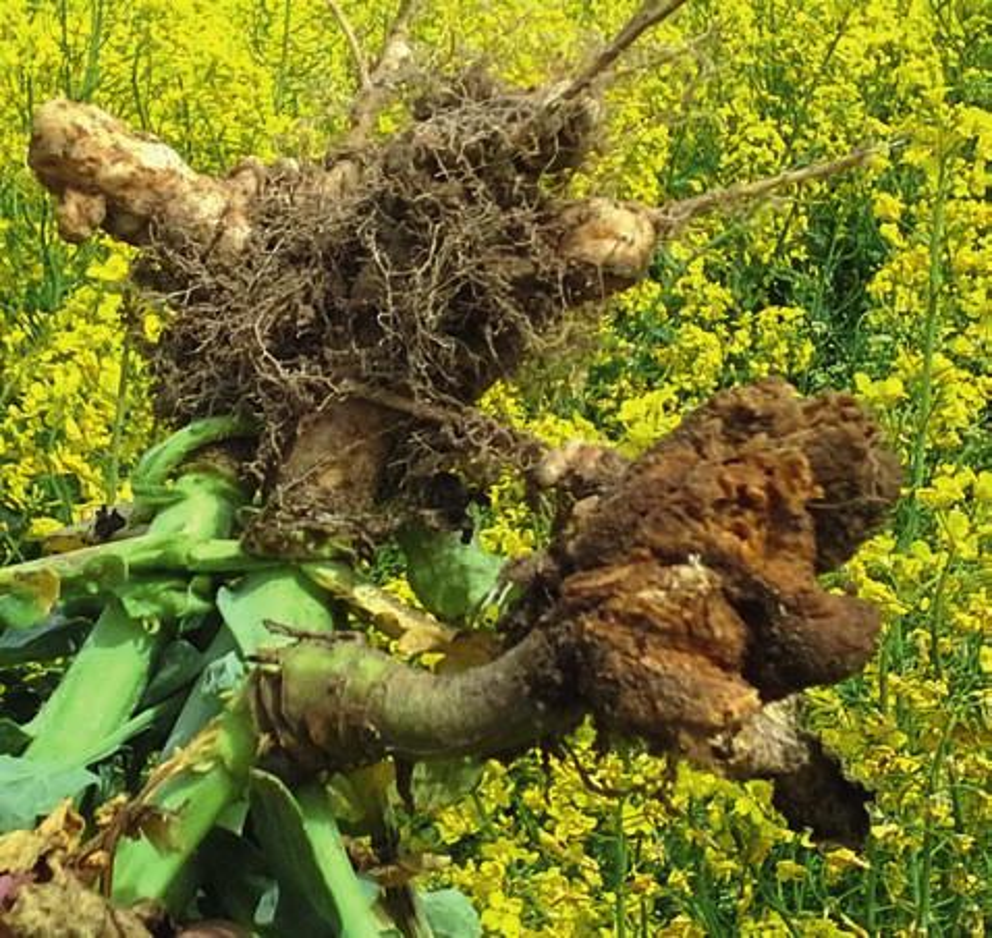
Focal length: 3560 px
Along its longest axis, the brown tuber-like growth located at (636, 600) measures 14 centimeters.
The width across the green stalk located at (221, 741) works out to 2 centimeters.
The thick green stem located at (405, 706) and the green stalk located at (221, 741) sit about 5 centimeters from each other.
